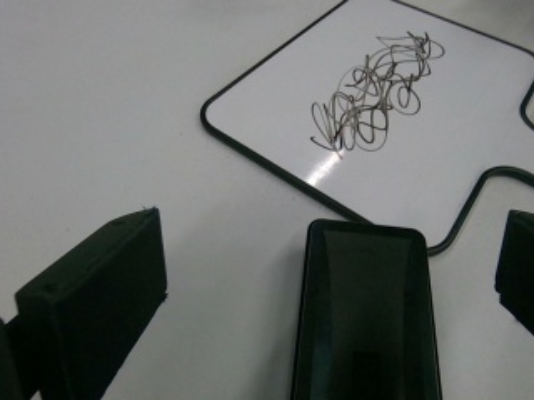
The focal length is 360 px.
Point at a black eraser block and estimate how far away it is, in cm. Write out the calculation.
Pixel: (367, 312)
Opposite edges: (299, 310), (433, 310)
Apparent size = 433 - 299 = 134 px
Real size ≈ 5.0 cm
Depth = focal length · real size / apparent size = 360 · 5.0 / 134 = 13.4 cm
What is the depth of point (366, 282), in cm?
13.8
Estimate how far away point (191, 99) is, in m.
0.233
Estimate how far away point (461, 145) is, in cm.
21.3
